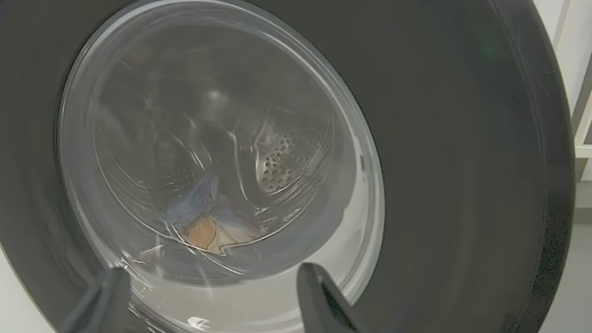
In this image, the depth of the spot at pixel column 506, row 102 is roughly 0.212 m.
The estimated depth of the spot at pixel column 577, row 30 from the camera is 1.349 m.
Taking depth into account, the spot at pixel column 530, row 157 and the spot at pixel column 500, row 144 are 0.014 m apart.
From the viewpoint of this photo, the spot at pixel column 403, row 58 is 0.229 m away.
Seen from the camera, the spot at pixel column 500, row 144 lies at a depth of 0.220 m.
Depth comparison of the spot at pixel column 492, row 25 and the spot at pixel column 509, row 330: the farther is the spot at pixel column 509, row 330.
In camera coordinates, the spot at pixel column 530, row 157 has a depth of 0.215 m.
